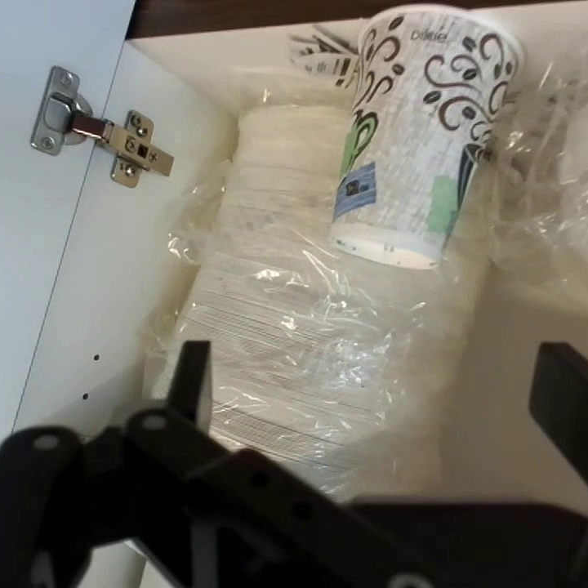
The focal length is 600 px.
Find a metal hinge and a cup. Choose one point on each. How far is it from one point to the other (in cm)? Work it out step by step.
Metal hinge: at (66, 121), depth: about 40.8 cm
Cup: at (439, 58), depth: about 28.3 cm
Gap in the image plane: about 21.6 cm
Depth gap = 40.8 - 28.3 = 12.5 cm
Distance = sqrt(gap in the image plane^2 + depth gap^2) = sqrt(21.6^2 + 12.5^2) = 25.0 cm
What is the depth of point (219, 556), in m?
0.100
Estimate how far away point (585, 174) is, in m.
0.275
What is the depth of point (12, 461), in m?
0.101
